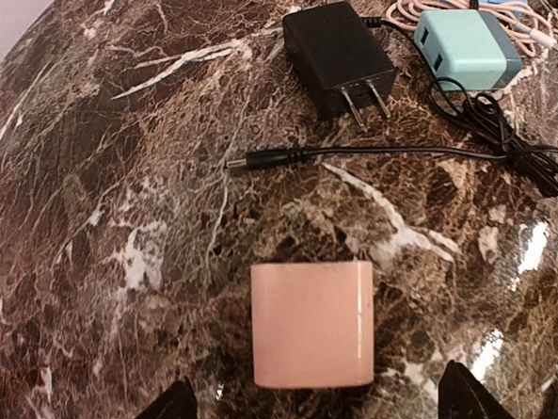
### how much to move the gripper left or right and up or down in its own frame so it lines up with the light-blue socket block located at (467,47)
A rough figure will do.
Go 0.08 m to the right and 0.12 m up.

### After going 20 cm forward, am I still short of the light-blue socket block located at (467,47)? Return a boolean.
False

